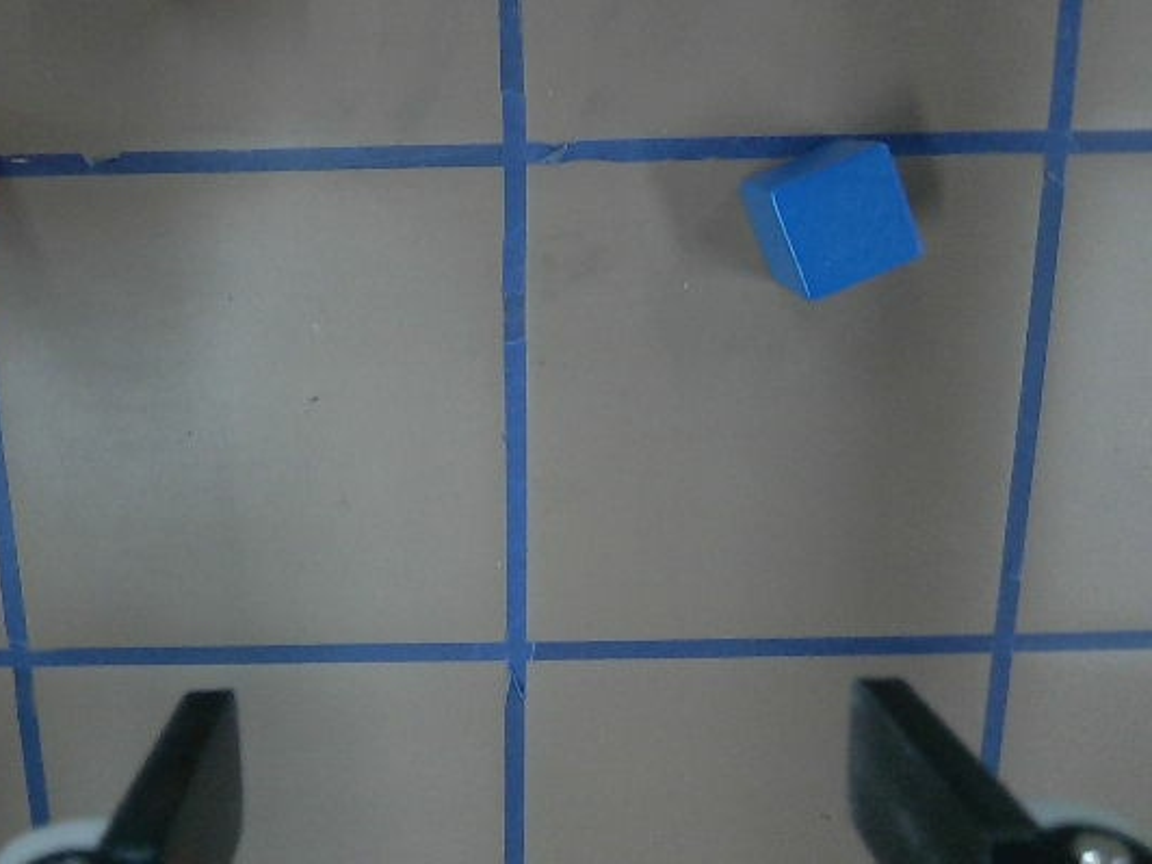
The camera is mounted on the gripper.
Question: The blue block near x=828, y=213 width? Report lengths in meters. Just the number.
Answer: 0.058

